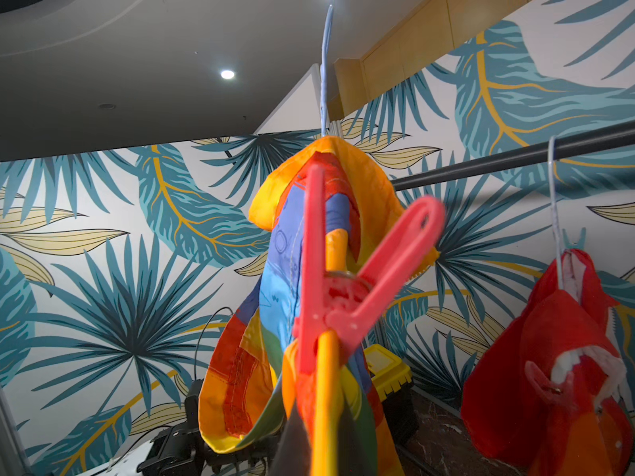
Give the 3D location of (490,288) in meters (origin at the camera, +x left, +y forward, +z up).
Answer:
(-0.440, 0.679, -0.120)

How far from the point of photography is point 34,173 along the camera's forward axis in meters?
0.593

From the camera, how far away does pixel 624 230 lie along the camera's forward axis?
45.9 cm

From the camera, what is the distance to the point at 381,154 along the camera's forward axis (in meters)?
0.857

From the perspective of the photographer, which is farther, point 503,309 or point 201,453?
point 503,309

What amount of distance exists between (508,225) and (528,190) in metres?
0.082

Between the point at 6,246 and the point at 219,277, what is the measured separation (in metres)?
0.445

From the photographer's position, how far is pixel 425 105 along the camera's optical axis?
2.281ft

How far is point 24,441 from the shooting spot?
23.34 inches

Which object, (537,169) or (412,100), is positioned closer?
(537,169)

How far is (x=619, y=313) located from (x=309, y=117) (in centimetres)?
114.9

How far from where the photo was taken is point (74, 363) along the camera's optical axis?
2.074 ft

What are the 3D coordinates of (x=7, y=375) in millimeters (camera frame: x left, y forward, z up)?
(666, 580, -277)

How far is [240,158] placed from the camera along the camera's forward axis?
0.810 metres

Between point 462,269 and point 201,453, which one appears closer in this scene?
point 201,453

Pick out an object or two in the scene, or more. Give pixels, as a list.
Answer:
- hanger [324,64]

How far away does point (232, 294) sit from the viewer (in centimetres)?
80.5

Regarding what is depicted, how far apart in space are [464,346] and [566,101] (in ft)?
1.994
